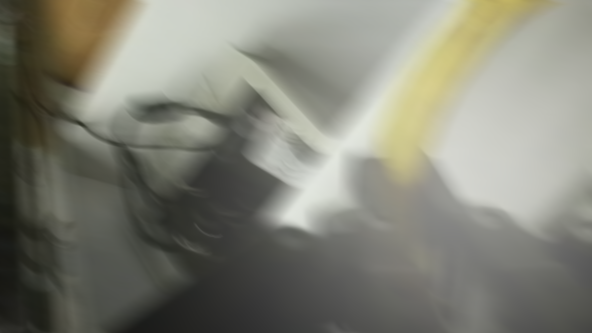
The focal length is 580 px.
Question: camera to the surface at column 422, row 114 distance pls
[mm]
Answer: 160 millimeters

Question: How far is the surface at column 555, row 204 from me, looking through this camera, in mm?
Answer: 344 millimeters

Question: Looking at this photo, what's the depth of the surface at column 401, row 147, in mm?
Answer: 164 millimeters

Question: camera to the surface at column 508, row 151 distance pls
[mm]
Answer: 311 millimeters

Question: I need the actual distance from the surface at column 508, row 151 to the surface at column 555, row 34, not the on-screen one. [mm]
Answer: 67 millimeters

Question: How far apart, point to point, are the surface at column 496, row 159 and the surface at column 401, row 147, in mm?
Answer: 168 millimeters

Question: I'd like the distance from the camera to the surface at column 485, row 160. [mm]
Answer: 310 millimeters

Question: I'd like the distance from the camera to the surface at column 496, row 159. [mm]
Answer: 312 millimeters

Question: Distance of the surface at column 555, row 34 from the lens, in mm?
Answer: 273 millimeters

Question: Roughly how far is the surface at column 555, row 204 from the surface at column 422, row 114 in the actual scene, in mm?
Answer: 224 millimeters

